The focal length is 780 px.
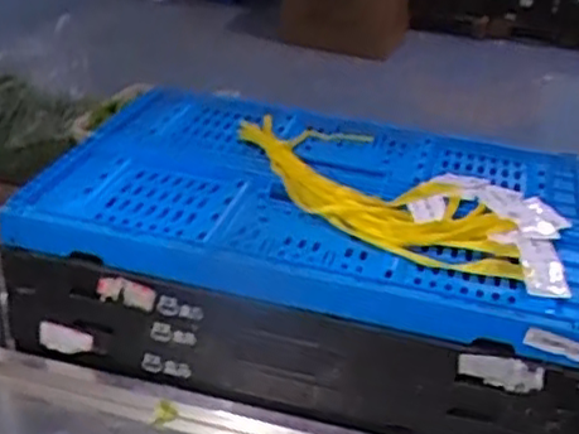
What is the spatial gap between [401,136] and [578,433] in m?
0.370

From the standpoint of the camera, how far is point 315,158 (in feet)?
2.799

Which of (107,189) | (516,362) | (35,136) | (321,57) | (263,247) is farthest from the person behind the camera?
(321,57)

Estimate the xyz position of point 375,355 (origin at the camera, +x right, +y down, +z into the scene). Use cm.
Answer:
(7.7, 12.4, 70.5)

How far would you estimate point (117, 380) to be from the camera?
0.784 m

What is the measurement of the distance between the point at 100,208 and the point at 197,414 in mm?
222

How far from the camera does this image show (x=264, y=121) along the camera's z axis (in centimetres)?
93.0

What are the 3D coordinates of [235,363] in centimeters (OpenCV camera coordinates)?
(-5.2, 14.0, 75.1)

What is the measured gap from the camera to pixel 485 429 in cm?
70.4

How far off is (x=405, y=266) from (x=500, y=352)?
112 millimetres

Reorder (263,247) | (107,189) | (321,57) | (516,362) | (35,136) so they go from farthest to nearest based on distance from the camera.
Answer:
(321,57)
(35,136)
(107,189)
(263,247)
(516,362)

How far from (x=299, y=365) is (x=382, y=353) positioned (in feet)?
0.270

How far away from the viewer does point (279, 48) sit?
248.9cm

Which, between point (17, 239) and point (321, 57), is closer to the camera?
point (17, 239)

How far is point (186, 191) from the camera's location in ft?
2.685

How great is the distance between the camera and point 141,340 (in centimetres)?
76.7

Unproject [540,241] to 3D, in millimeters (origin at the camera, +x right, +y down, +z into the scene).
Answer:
(236, 23, 731)

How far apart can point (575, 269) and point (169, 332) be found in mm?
386

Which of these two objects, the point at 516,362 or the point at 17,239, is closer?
the point at 516,362

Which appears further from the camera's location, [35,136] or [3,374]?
[35,136]

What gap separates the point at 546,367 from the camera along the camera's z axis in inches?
25.92

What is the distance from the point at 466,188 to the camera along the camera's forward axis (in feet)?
2.621

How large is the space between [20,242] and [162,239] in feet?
0.462
